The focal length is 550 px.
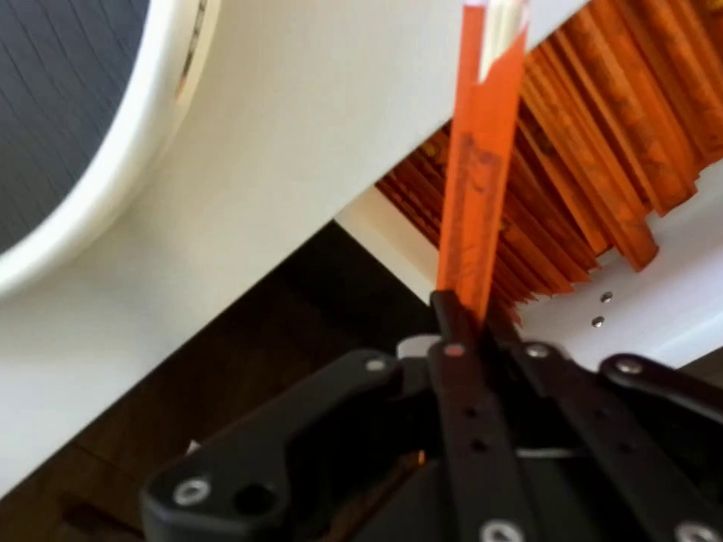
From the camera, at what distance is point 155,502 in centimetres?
8.1

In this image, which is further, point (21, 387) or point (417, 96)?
point (21, 387)

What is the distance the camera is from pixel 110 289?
26.6cm

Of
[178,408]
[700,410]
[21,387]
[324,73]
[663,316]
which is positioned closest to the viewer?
[700,410]

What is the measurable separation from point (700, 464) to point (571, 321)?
0.322 m

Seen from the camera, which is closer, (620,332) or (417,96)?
(417,96)

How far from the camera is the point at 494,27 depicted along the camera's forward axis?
0.118 m

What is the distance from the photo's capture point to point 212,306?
0.270 meters

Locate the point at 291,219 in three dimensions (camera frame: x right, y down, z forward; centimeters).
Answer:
(-3.1, -2.3, 24.2)

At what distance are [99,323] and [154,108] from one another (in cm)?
13.4

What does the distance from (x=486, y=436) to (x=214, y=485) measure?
44mm

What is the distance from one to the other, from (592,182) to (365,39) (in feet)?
0.742

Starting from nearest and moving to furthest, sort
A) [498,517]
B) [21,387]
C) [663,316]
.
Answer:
1. [498,517]
2. [21,387]
3. [663,316]

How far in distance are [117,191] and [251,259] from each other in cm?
6.6

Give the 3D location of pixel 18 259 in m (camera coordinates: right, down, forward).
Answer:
(-0.140, -0.005, 0.226)

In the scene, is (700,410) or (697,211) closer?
(700,410)

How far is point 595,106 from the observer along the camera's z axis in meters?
0.349

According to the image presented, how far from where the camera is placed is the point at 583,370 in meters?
0.123

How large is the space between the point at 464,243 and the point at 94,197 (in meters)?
0.144

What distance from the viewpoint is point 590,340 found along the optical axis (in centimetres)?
39.6

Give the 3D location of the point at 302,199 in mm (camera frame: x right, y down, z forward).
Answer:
(-25, -31, 237)

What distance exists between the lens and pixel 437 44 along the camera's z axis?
0.201m

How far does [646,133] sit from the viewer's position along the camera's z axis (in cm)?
35.8
